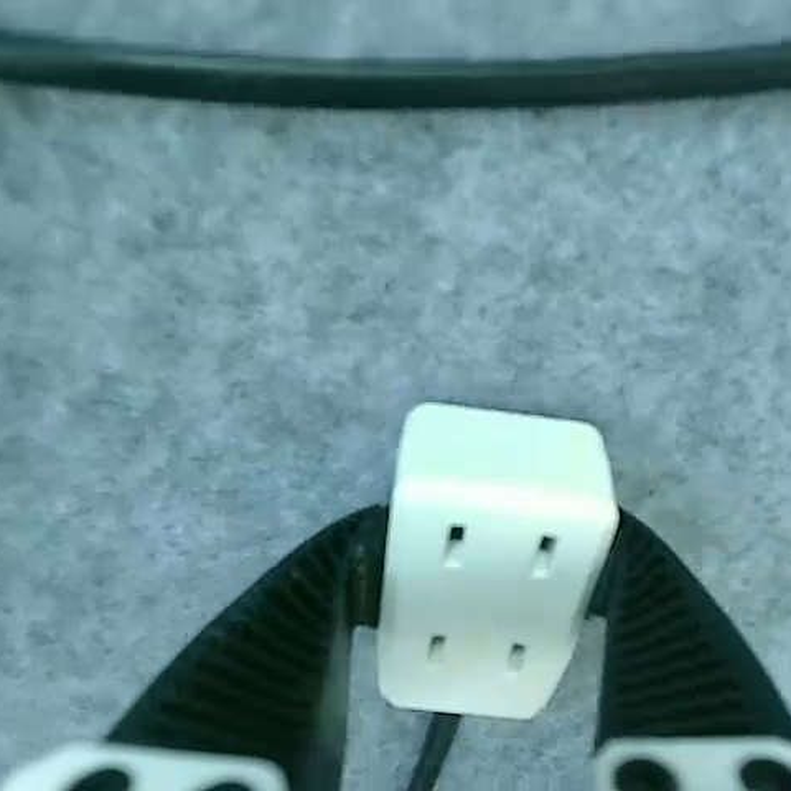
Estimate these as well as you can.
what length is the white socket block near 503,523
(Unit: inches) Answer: 2.2 inches
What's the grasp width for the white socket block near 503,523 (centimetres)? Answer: 3.3 centimetres
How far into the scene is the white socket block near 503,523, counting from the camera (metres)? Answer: 0.109 metres
